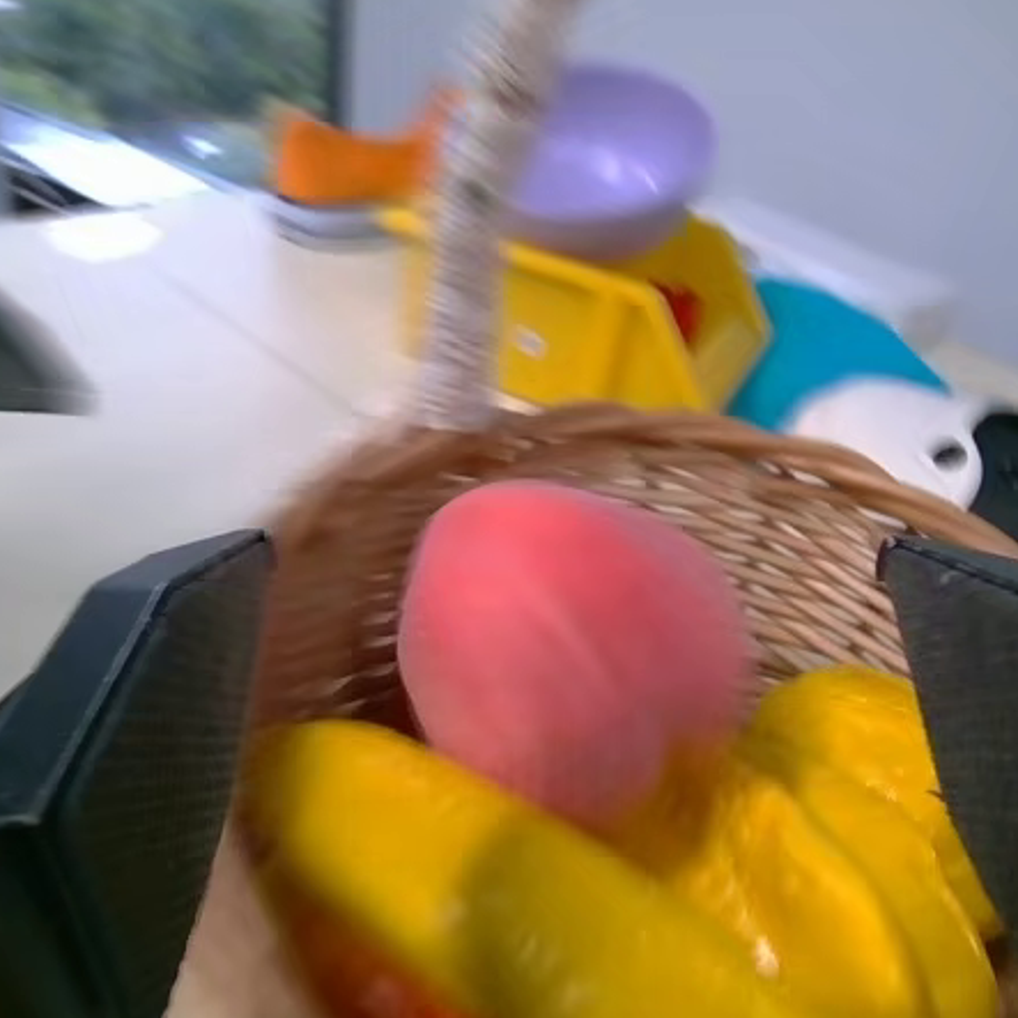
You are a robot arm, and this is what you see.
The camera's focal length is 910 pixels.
[request] The fruit @ (573, 639) less wide than 3 cm?
[reply] no
